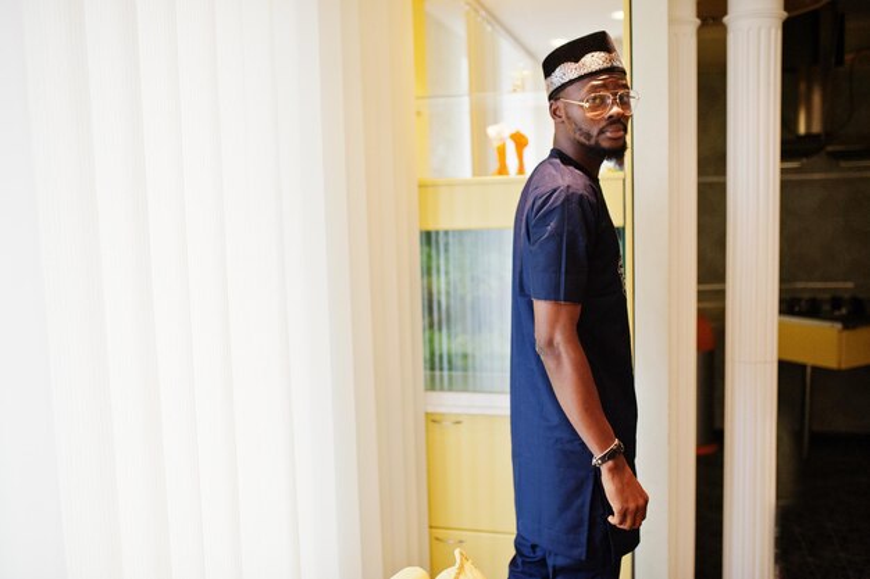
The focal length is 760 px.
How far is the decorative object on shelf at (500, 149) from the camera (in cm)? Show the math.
Opposite edges: (495, 123), (504, 176)
True size ≈ 16.5 cm
Size in the image = sqrt((504 - 495)^2 + (176 - 123)^2) = 54 px
Depth = focal length * true size / size in the image = 760 * 16.5 / 54 = 232.2 cm
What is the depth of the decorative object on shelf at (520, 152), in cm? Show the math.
Opposite edges: (516, 130), (525, 174)
True size ≈ 13.8 cm
Size in the image = sqrt((525 - 516)^2 + (174 - 130)^2) = 45 px
Depth = focal length * true size / size in the image = 760 * 13.8 / 45 = 233.1 cm
